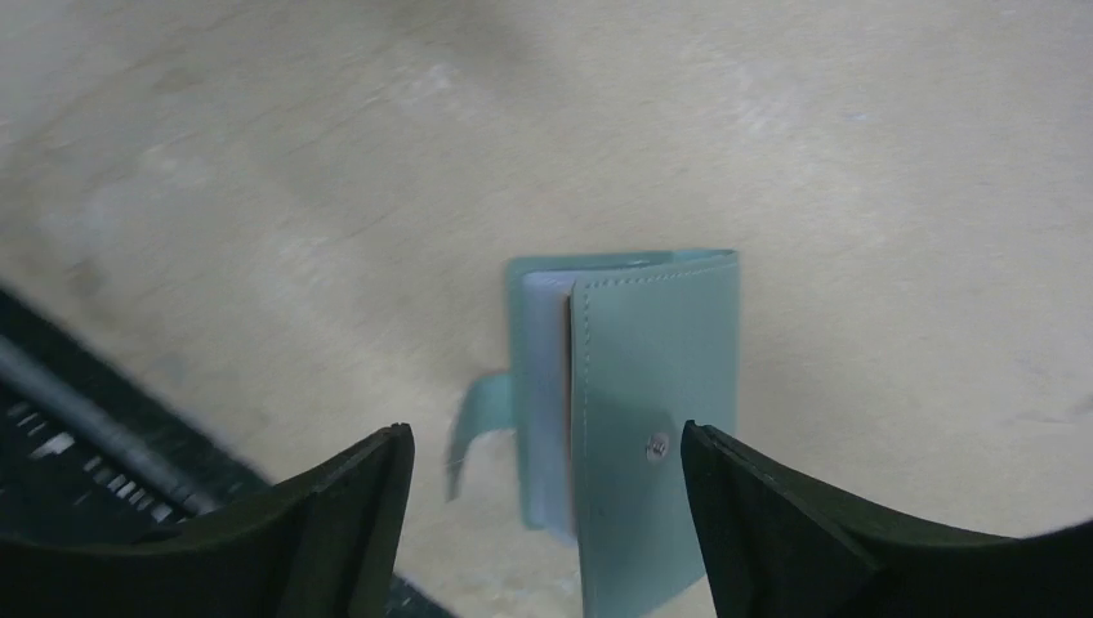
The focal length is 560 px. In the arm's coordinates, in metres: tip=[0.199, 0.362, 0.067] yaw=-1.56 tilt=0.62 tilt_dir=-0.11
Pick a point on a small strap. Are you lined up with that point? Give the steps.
Small strap: pixel (487, 415)
Spot straight below the gripper: (534, 402)
Error right in the picture ≈ -0.016 m
Error up in the picture ≈ -0.008 m
Picture right, in the arm's axes = (cos(yaw), sin(yaw)) = (cos(-1.56), sin(-1.56)) = (0.011, -1.000)
Picture up, in the arm's axes = (-sin(yaw), cos(yaw)) = (1.000, 0.011)
Move = error right × picture right + error up × picture up = -0.016 × (0.011, -1.000) + (-0.008) × (1.000, 0.011) = (-0.008, 0.016) m
Target = tip + move = (0.199, 0.362) + (-0.008, 0.016) = (0.191, 0.378) m
Length of the move = √((-0.008)² + 0.016²) = 0.018 m
Lined up (within 0.02 m)? 0.018 < 0.02, so yes
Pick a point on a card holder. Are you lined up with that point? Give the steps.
Card holder: pixel (624, 318)
Spot straight below the gripper: (534, 402)
Error right in the picture ≈ 0.022 m
Error up in the picture ≈ 0.034 m
Picture right, in the arm's axes = (cos(yaw), sin(yaw)) = (cos(-1.56), sin(-1.56)) = (0.011, -1.000)
Picture up, in the arm's axes = (-sin(yaw), cos(yaw)) = (1.000, 0.011)
Move = error right × picture right + error up × picture up = 0.022 × (0.011, -1.000) + 0.034 × (1.000, 0.011) = (0.034, -0.022) m
Target = tip + move = (0.199, 0.362) + (0.034, -0.022) = (0.233, 0.340) m
Length of the move = √(0.034² + (-0.022)²) = 0.040 m
Lined up (within 0.02 m)? 0.040 ≥ 0.02, so no
